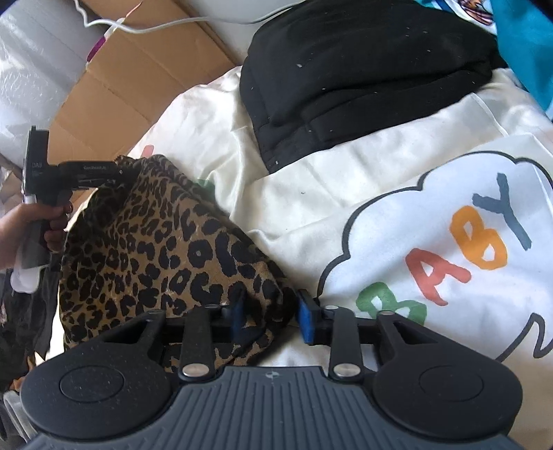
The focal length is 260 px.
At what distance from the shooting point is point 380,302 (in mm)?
129

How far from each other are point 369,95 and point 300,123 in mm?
62

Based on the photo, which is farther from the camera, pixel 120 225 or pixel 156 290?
pixel 120 225

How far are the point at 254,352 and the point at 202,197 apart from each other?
14.8 cm

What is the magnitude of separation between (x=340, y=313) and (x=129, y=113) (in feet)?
1.90

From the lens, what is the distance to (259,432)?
0.04 meters

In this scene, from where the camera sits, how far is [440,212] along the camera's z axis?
0.412 ft

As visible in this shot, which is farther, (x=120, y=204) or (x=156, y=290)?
(x=120, y=204)

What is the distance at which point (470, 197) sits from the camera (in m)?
0.12

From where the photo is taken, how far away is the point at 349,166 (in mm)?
180

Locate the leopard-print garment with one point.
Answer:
[156,249]

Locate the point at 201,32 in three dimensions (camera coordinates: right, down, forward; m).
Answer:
(-0.124, -0.342, 0.319)

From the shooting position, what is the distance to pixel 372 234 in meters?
0.14

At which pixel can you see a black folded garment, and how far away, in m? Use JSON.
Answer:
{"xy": [362, 76], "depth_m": 0.162}

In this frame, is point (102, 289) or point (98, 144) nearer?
point (102, 289)

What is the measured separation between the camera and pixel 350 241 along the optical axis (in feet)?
0.48

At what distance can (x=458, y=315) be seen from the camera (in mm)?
102

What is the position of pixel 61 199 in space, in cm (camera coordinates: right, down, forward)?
(-30.0, -4.9, 26.3)

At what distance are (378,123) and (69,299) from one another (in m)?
0.40

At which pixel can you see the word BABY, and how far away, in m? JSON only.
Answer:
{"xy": [462, 246], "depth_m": 0.117}
